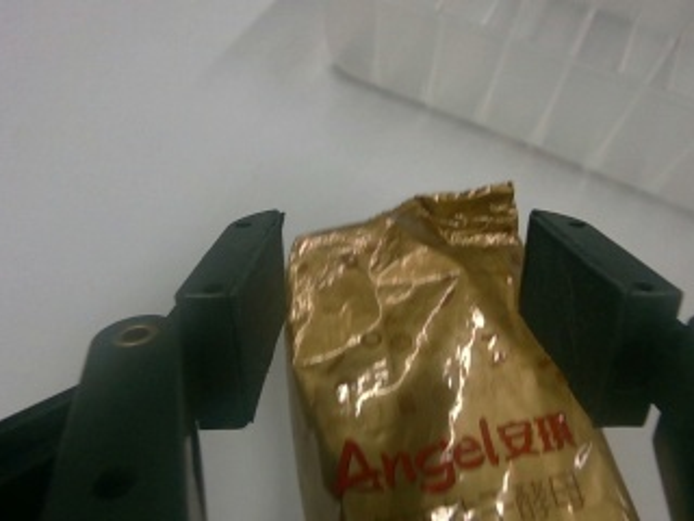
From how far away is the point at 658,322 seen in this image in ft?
0.239

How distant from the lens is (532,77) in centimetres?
17.7

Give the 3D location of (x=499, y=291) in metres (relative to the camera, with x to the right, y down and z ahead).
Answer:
(0.046, 0.009, 0.139)

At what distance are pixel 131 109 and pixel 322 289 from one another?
0.140 meters

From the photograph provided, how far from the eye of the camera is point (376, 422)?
4.67 inches

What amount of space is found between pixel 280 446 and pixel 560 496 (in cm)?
8.0

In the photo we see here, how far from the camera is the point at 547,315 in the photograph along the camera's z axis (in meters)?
0.097

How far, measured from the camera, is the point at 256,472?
0.464 ft

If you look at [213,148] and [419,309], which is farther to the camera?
[213,148]

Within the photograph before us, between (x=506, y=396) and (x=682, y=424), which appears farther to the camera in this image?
(x=506, y=396)

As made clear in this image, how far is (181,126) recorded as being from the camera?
8.34 inches

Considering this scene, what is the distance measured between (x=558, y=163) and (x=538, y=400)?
12.5 centimetres

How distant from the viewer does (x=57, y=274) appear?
174 mm

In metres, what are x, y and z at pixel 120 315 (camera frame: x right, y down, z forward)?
(-0.078, 0.019, 0.166)

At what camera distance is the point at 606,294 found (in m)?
0.077

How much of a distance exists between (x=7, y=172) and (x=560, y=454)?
22.4cm

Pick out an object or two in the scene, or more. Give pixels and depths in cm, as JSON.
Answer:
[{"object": "packet", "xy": [423, 367], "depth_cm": 12.4}, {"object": "bin", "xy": [608, 87], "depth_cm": 16.4}]

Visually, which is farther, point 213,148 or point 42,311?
point 213,148
